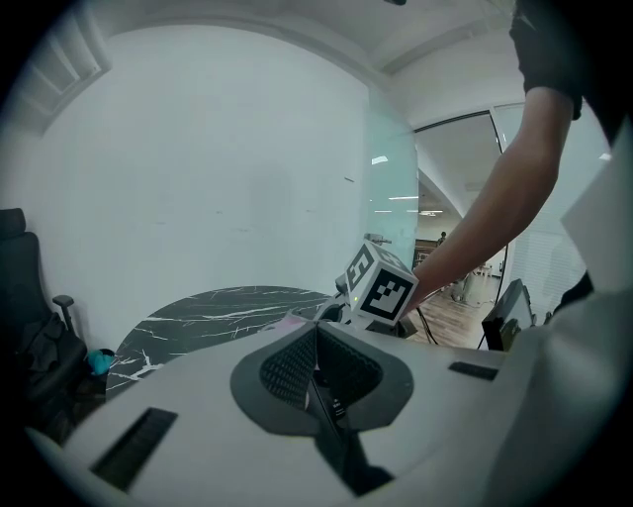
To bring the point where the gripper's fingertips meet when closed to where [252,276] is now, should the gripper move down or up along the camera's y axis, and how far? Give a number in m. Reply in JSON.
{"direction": "down", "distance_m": 0.079}

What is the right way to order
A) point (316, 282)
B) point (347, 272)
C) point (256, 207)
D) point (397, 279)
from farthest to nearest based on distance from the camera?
point (316, 282), point (256, 207), point (347, 272), point (397, 279)

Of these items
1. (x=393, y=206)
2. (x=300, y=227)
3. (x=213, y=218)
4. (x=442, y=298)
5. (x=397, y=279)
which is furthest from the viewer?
(x=442, y=298)

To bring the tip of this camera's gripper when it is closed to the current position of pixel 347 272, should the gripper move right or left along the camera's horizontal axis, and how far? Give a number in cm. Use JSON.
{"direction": "right", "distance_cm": 3.9}

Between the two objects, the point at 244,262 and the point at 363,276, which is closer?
the point at 363,276

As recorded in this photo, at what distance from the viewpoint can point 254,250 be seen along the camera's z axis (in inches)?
28.91

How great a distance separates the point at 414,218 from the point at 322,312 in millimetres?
1667

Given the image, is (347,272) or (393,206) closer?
(347,272)

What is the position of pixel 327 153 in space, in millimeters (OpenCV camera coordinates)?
(82, -632, 866)

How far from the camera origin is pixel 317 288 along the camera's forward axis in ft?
3.094

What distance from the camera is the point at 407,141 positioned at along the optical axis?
124.1 centimetres

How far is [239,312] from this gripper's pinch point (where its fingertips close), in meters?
0.485

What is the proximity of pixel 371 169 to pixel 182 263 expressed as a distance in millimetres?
1362

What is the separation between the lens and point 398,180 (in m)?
1.214

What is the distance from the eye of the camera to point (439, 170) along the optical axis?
2088mm

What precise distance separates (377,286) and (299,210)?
74.7cm

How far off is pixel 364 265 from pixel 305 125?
100.2 cm

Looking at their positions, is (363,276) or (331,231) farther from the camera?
(331,231)

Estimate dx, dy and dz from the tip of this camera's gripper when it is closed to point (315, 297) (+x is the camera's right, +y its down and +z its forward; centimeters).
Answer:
(-0.9, 16.3, 57.1)

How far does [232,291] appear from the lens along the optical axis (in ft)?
2.058

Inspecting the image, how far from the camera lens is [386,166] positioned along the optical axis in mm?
1116

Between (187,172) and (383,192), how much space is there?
51.90 inches

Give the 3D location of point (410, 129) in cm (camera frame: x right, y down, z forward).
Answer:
(111.3, -142.3, 126.9)

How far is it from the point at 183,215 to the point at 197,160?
10.63 inches

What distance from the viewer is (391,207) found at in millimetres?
1204

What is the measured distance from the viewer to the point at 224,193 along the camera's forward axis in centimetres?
63.1

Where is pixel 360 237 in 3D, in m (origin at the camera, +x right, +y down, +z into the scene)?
(0.334, -0.106, 1.072)
